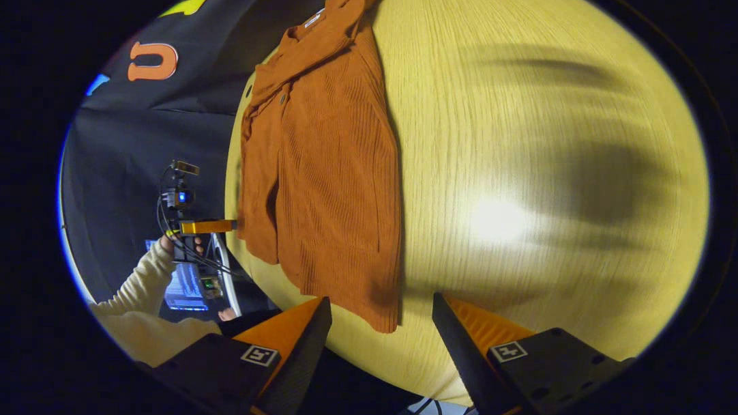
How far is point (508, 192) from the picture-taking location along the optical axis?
0.357 ft

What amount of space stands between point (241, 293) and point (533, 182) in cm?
120.5

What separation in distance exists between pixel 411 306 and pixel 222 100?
1.203m

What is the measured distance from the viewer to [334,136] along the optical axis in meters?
0.209

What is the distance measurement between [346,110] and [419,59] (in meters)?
0.091

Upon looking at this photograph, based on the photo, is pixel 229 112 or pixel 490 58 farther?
pixel 229 112

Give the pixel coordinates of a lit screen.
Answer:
(184, 287)

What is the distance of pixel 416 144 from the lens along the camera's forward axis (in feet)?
0.502

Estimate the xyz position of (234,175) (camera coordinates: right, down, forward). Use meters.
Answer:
(-0.407, -0.107, 0.570)

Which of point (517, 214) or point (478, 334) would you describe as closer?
point (478, 334)

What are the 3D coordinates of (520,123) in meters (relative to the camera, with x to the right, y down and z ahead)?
(0.089, -0.057, 0.099)

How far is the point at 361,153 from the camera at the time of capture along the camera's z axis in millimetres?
183

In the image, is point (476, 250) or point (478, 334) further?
point (476, 250)

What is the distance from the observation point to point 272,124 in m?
0.329

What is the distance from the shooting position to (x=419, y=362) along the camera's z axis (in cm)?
14.9

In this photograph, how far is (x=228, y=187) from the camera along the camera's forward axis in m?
0.648

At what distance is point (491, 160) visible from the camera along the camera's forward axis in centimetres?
11.5

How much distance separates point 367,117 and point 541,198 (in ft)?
0.504
